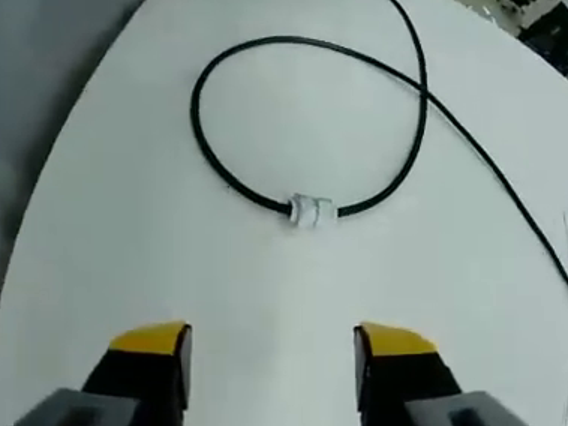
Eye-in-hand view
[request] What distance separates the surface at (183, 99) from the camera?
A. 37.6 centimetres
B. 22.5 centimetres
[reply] B
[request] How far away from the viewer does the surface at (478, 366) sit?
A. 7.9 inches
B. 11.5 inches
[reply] A
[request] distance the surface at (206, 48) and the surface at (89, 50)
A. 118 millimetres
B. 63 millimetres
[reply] A
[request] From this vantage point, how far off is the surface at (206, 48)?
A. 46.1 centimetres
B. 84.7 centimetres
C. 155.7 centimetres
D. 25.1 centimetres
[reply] D
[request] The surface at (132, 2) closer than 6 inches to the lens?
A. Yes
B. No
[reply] B
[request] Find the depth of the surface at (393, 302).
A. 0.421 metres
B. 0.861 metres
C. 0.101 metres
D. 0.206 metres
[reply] D
